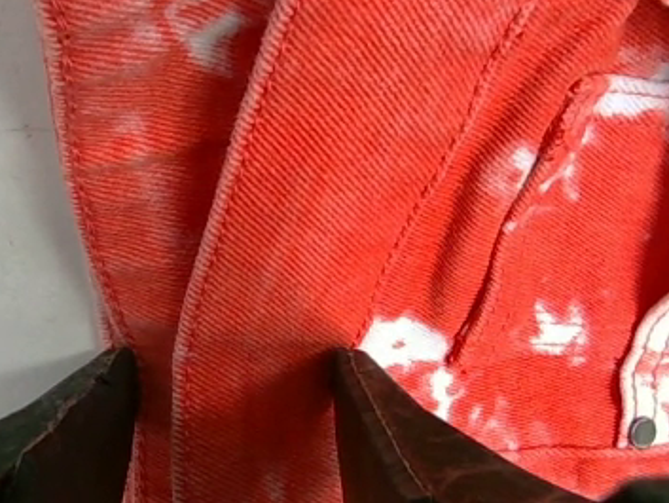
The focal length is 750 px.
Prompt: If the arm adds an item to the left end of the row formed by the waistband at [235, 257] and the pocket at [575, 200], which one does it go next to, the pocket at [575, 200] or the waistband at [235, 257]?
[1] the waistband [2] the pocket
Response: [1]

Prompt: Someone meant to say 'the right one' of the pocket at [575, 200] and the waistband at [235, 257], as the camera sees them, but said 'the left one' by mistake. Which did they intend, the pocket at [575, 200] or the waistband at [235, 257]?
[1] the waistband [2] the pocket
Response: [2]

